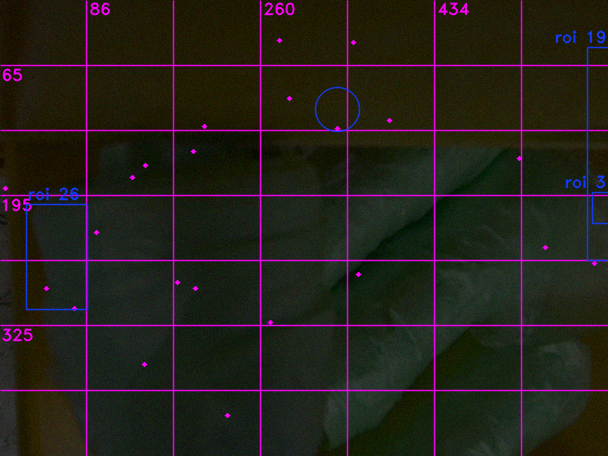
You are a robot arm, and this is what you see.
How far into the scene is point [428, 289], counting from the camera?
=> 0.150 m
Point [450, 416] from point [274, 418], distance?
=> 0.113 m
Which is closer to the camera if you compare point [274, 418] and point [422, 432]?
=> Point [274, 418]
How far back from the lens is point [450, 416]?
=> 0.171 m
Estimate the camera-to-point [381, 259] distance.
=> 0.149 m
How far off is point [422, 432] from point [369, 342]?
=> 0.040 m
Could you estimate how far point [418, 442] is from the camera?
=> 0.167 m
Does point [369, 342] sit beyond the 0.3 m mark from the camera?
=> No
